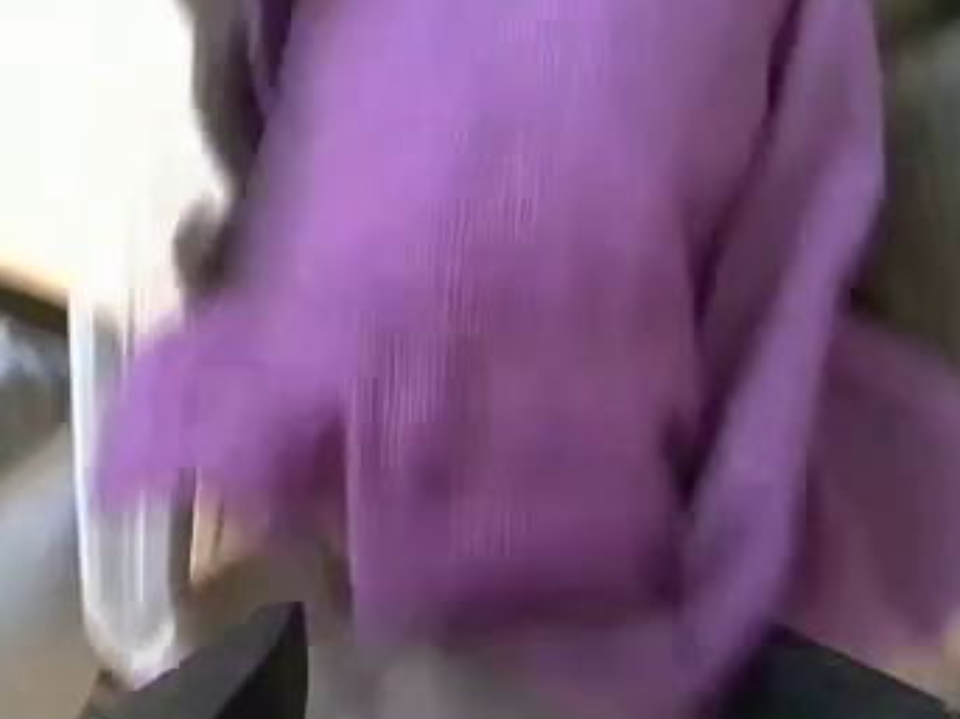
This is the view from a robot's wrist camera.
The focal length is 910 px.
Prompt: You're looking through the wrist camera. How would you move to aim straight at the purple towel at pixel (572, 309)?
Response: Right by 0.6 cm / up by 3.9 cm.

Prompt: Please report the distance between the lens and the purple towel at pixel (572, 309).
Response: Around 9.5 cm.

